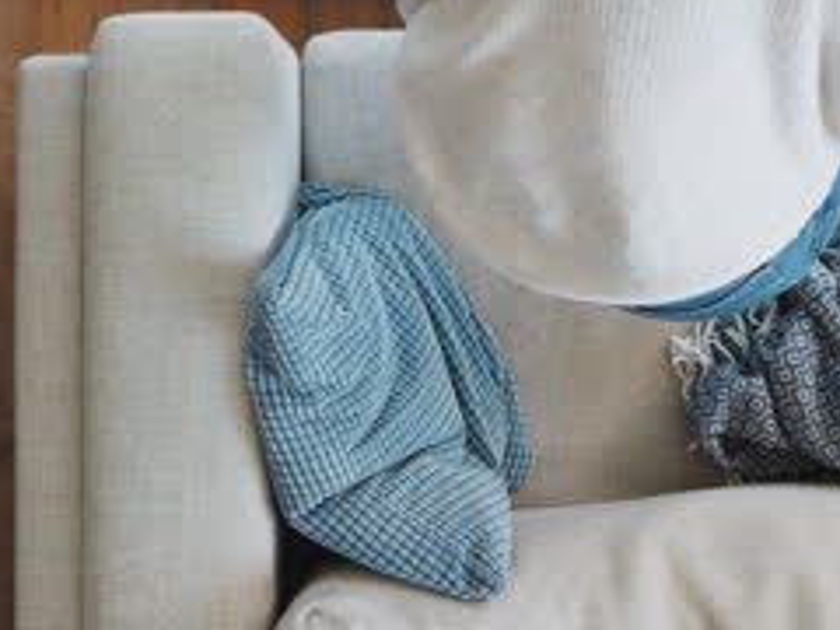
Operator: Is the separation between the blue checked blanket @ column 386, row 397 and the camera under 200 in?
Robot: yes
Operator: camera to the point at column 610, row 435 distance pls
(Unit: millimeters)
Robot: about 2517 mm
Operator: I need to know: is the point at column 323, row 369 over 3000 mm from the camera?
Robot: no
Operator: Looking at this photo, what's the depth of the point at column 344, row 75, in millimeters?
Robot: about 2554 mm
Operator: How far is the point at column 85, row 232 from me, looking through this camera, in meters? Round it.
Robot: about 2.34 m
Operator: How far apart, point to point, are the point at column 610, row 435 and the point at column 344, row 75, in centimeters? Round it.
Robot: about 52 cm
